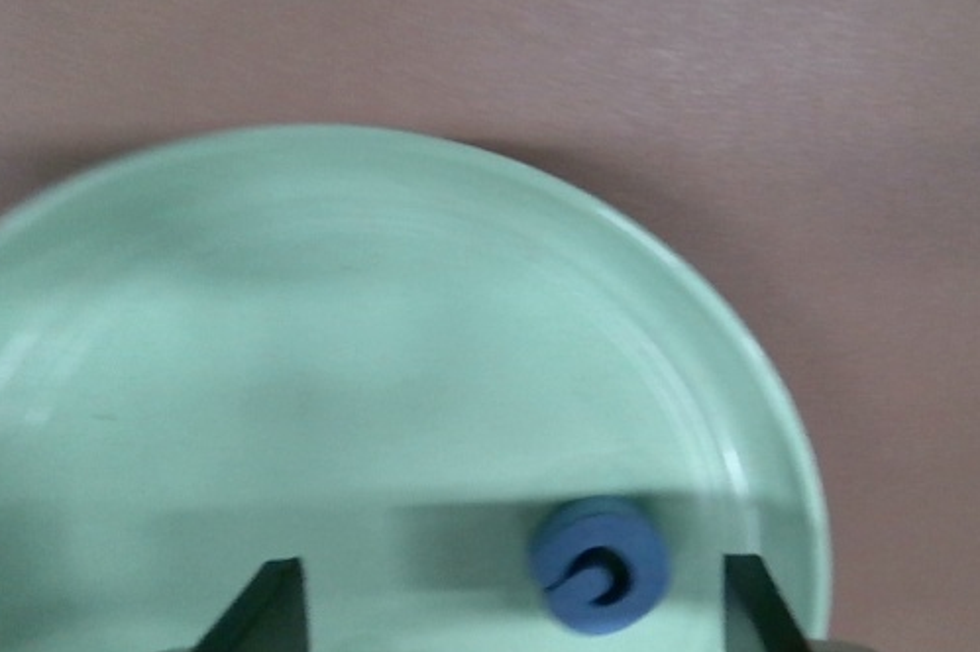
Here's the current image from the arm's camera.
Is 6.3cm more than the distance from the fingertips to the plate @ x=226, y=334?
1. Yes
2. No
2
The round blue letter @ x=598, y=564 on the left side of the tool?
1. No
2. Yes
1
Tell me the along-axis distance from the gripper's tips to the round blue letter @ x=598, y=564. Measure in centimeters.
0.6cm
